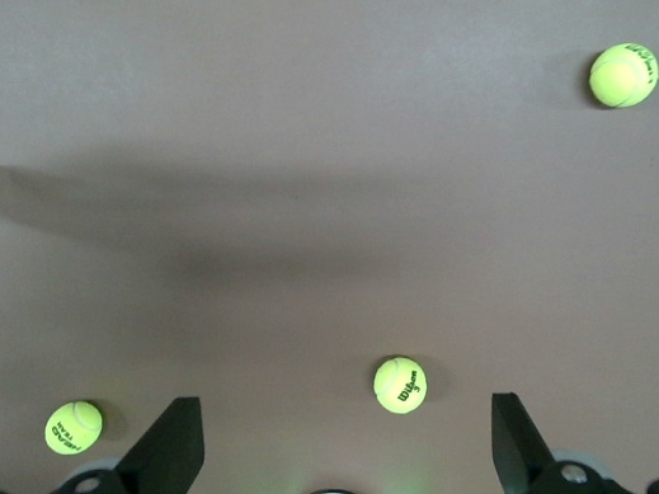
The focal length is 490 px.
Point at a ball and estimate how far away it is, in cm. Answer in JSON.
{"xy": [624, 78], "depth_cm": 51.4}
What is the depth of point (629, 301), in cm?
62.7
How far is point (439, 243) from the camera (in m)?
0.62
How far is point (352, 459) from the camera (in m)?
0.70
